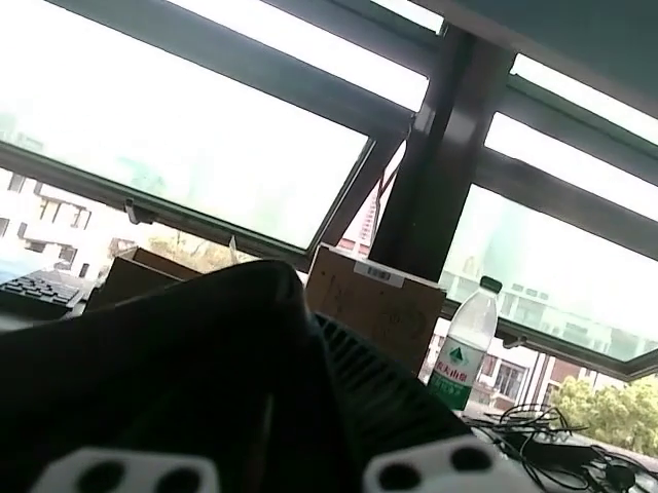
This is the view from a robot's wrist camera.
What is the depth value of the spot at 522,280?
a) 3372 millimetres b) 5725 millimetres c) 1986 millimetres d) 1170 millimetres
d
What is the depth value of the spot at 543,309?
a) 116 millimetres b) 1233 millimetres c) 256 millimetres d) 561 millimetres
b
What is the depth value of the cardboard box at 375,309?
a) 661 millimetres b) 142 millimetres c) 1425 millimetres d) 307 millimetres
a
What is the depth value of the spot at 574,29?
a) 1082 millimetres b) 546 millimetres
b
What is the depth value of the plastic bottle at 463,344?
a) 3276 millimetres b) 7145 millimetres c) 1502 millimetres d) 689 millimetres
d
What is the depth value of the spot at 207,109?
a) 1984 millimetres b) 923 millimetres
b
